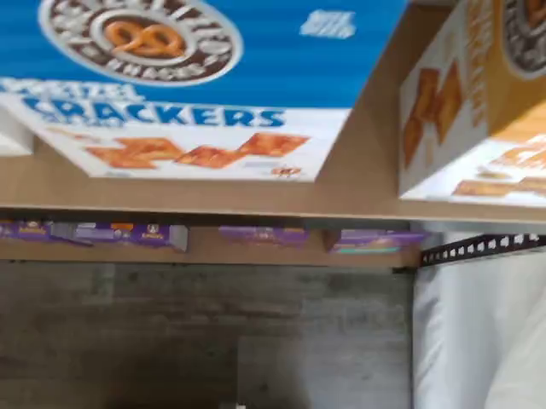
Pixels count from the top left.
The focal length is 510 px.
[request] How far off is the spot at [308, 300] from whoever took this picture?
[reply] I'd estimate 103.2 centimeters.
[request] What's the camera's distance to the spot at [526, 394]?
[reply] The spot at [526, 394] sits about 87.5 centimeters away.
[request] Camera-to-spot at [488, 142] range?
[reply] Close to 20.0 centimeters.
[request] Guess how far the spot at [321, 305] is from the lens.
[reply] The spot at [321, 305] sits about 103.1 centimeters away.
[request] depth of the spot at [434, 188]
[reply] Close to 28.9 centimeters.
